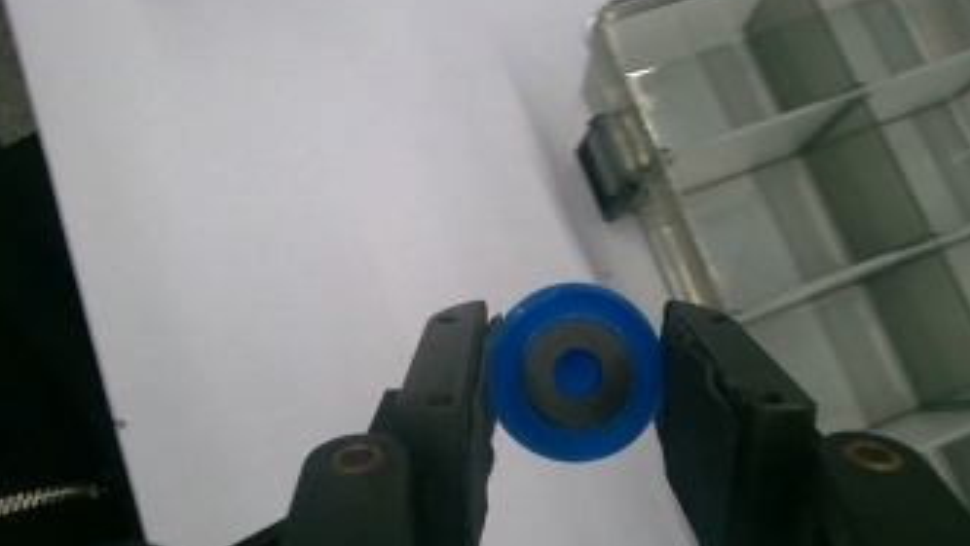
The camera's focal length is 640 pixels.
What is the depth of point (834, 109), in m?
0.18
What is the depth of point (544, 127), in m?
0.22
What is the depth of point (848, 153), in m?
0.19
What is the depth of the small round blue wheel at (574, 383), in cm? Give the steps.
True size ≈ 2.6 cm
Endpoints: (574, 284), (574, 459)
Size in the image = 459 - 284 = 175 px
Depth = focal length × true size / size in the image = 640 × 2.6 / 175 = 9.5 cm
